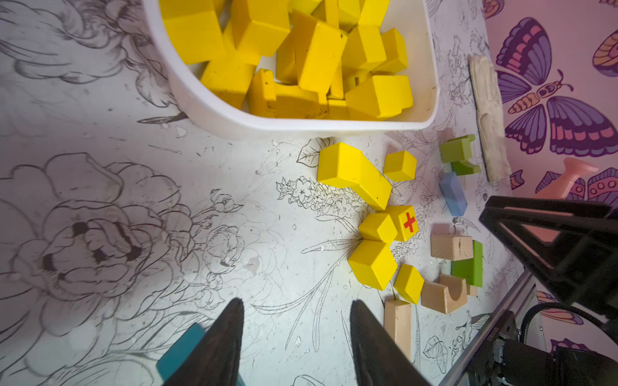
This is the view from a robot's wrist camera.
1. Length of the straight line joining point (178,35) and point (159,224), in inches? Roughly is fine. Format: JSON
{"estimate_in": 4}
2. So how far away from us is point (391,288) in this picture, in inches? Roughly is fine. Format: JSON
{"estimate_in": 10}
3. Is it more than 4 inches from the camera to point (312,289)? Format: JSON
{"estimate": true}
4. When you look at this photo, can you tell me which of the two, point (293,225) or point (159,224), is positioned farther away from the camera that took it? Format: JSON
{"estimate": "point (293,225)"}
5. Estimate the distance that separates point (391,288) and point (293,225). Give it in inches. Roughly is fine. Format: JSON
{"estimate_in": 6}
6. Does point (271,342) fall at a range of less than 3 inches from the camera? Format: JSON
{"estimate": false}
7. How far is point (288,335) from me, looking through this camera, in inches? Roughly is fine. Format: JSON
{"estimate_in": 7}
